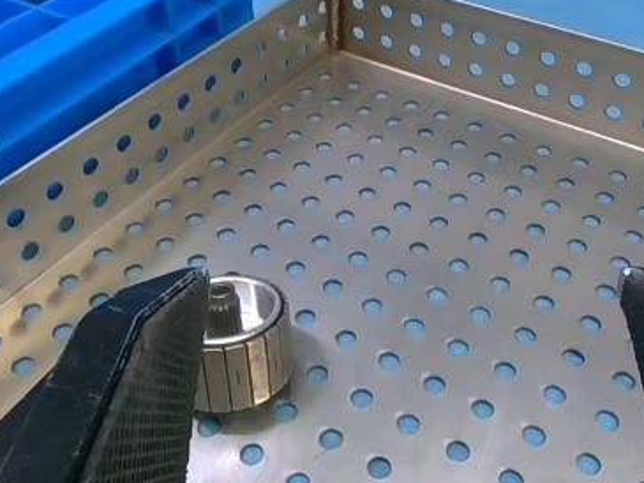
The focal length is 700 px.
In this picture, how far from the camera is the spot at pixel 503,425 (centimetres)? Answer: 19.0 centimetres
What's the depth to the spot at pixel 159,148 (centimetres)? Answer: 25.9 centimetres
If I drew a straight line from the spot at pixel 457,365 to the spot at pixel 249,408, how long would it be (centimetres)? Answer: 6.1 centimetres
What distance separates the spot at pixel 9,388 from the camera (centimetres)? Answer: 20.4 centimetres
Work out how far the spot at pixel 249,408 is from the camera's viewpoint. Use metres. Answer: 0.196 metres
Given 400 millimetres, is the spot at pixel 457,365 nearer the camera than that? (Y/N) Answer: Y
